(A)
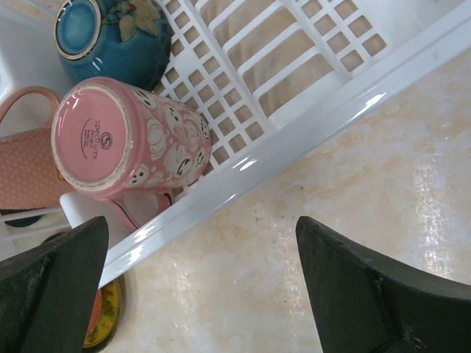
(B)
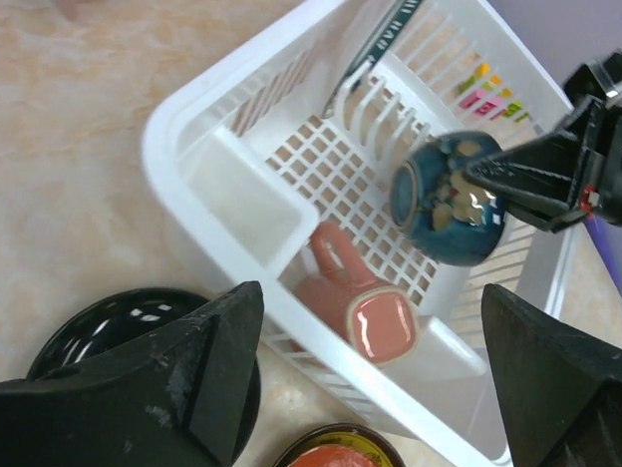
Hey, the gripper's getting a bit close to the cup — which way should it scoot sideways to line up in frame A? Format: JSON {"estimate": "left"}
